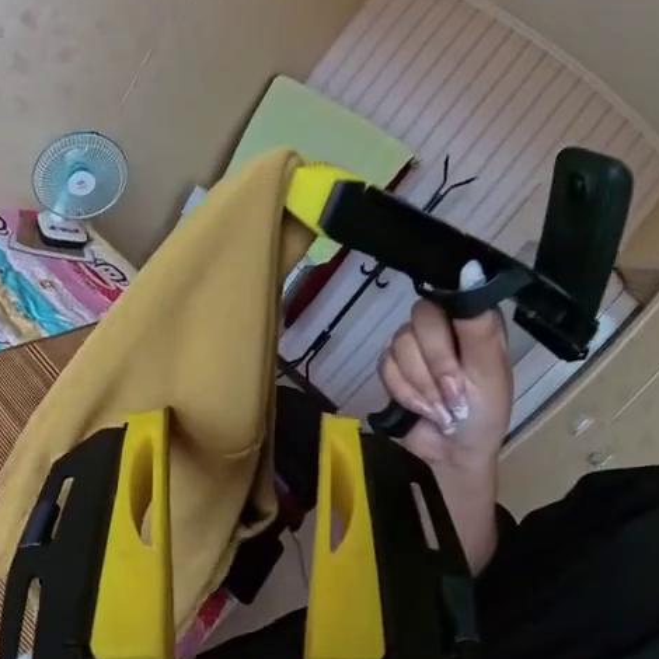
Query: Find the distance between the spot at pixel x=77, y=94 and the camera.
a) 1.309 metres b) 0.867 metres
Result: a)
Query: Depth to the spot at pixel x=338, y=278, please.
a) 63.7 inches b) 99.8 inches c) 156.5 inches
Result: b)
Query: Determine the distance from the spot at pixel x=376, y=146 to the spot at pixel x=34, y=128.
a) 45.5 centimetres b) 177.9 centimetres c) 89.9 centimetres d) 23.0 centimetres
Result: b)
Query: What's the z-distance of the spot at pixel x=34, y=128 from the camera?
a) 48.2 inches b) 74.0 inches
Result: a)
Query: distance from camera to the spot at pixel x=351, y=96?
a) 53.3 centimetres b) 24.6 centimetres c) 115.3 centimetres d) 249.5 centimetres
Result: d)
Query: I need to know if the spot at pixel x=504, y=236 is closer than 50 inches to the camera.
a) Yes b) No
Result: b)
